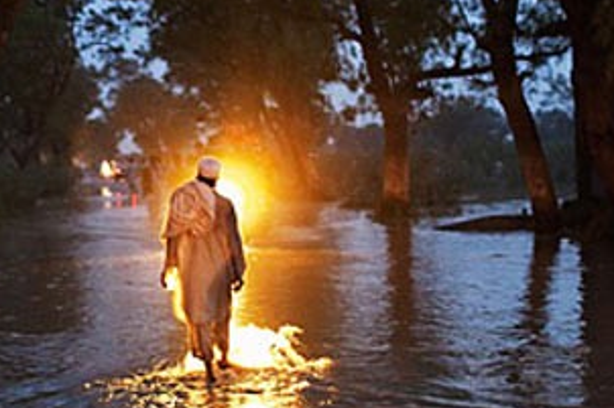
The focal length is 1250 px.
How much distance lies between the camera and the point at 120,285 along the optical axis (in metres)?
20.5

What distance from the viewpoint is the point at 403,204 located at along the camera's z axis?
39232mm

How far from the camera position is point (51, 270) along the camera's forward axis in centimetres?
2406

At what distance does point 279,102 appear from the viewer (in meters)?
53.2

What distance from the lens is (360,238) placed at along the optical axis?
104 feet

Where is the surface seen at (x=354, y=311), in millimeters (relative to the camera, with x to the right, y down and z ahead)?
(613, 1385, 16098)

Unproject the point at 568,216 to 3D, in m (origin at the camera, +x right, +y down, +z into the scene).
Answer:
(6.65, 0.31, 32.02)

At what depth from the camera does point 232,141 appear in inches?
3115

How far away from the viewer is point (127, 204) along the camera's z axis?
207 feet

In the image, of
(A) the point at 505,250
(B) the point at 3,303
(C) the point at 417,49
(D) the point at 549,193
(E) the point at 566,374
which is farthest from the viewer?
(C) the point at 417,49

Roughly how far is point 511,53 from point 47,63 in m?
34.4

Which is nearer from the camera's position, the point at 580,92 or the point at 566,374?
the point at 566,374

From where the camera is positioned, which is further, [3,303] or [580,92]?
[580,92]

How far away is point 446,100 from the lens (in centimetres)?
4580

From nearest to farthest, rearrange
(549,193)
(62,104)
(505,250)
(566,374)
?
(566,374), (505,250), (549,193), (62,104)

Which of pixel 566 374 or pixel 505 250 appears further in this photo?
pixel 505 250

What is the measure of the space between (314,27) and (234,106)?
2658cm

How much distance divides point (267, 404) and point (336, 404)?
0.54 m

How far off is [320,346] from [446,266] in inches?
391

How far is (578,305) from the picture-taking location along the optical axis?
16261 millimetres

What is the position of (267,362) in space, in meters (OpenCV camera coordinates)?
(-0.38, 1.52, 12.00)

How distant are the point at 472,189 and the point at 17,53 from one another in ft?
85.1

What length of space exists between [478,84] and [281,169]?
32.0 m
